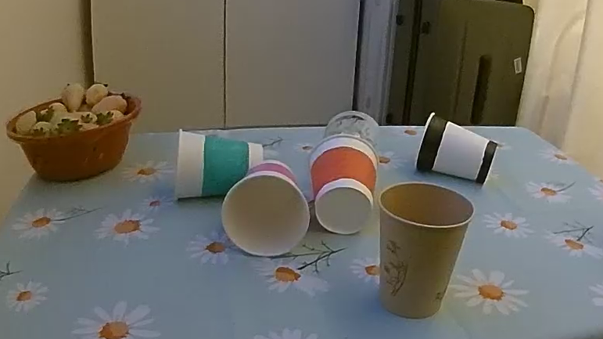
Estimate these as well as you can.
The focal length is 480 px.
Q1. Turn this picture through a half turn: is the tan cup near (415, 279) then on the left or right of it? Return JSON.
A1. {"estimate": "left"}

Q2. To get the tan cup more centred, should the arm rotate the camera a bit right? Return JSON.
A2. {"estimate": "yes"}

